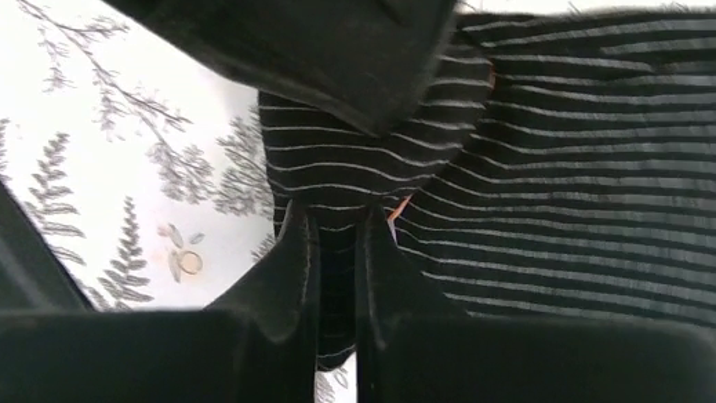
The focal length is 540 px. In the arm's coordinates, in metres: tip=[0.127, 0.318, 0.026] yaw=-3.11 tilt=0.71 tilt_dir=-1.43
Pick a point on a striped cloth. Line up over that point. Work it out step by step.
Striped cloth: at (614, 182)
Where the gripper would land: (347, 203)
Offset right in the picture ≈ 0.074 m
Offset up in the picture ≈ 0.010 m
Picture right, in the arm's axes = (cos(yaw), sin(yaw)) = (cos(-3.11), sin(-3.11)) = (-1.000, -0.032)
Picture up, in the arm's axes = (-sin(yaw), cos(yaw)) = (0.032, -1.000)
Move = offset right × picture right + offset up × picture up = 0.074 × (-1.000, -0.032) + 0.010 × (0.032, -1.000) = (-0.074, -0.012) m
Target = tip + move = (0.127, 0.318) + (-0.074, -0.012) = (0.053, 0.306) m
Distance to move = √((-0.074)² + (-0.012)²) = 0.075 m
Lined up before the move (within 0.02 m)? 0.075 ≥ 0.02, so no
